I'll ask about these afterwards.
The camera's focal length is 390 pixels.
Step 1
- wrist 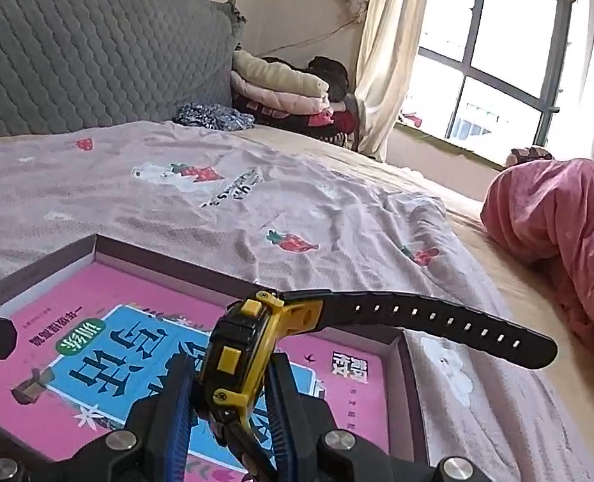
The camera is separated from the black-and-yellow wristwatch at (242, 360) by 0.10 m.
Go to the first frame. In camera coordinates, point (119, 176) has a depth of 0.59 m.
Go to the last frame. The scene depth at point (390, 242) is 0.65 m.
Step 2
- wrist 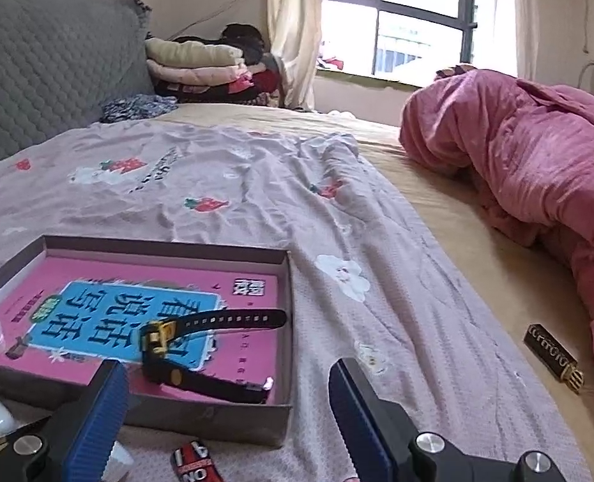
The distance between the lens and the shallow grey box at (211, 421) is 0.23 m.
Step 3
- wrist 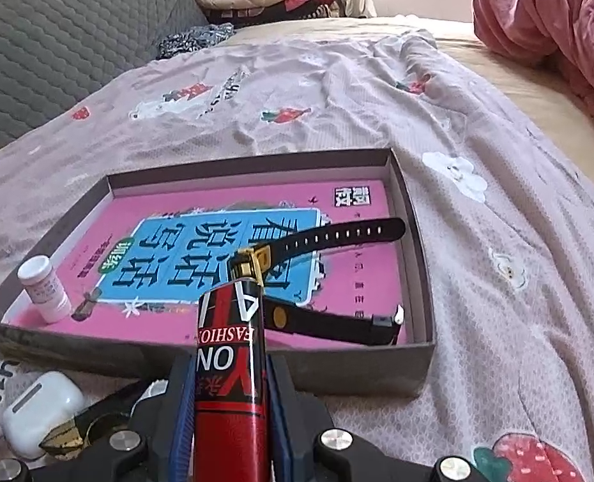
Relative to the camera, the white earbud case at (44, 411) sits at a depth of 0.18 m.
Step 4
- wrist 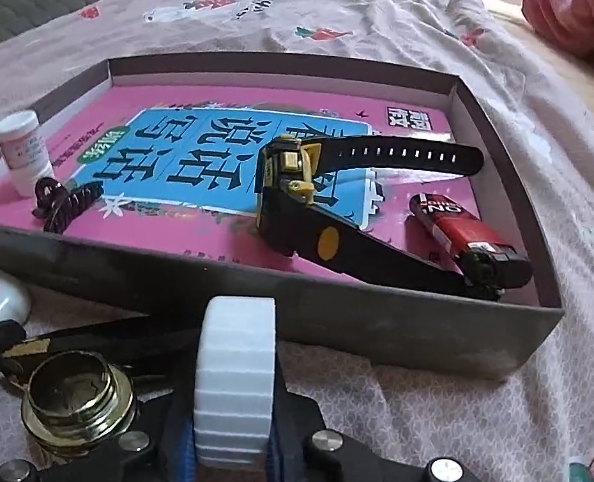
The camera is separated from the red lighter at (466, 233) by 0.13 m.
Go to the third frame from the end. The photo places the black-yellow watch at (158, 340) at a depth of 0.26 m.
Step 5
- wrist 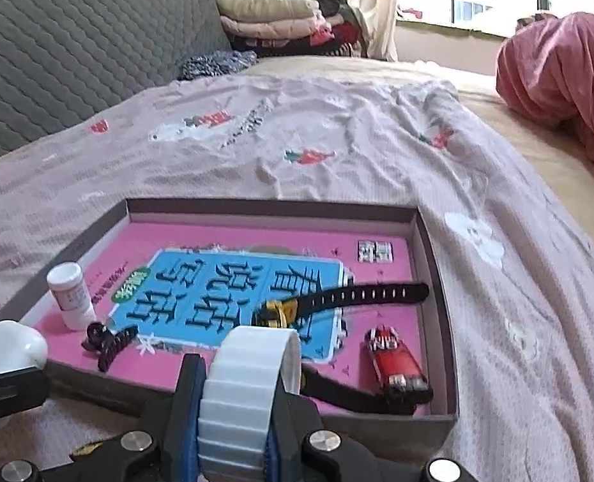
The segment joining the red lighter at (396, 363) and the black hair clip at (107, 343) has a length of 0.18 m.
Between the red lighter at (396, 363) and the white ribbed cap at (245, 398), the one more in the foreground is the white ribbed cap.
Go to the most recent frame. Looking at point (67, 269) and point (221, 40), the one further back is point (221, 40).
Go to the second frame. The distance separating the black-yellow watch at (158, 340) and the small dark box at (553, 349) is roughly 0.40 m.
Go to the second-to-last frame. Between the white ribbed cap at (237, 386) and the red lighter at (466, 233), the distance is 0.09 m.
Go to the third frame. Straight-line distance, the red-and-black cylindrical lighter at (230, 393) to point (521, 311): 0.21 m.
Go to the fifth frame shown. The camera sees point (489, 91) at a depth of 1.12 m.
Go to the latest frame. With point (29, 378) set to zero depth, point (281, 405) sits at -0.04 m.
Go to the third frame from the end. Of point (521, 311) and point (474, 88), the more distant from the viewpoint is point (474, 88).
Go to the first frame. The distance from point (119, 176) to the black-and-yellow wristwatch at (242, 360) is 0.58 m.
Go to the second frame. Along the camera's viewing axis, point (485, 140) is 0.78 m out.
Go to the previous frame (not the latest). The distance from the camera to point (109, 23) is 0.52 m.
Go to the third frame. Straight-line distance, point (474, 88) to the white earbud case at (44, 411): 0.70 m.
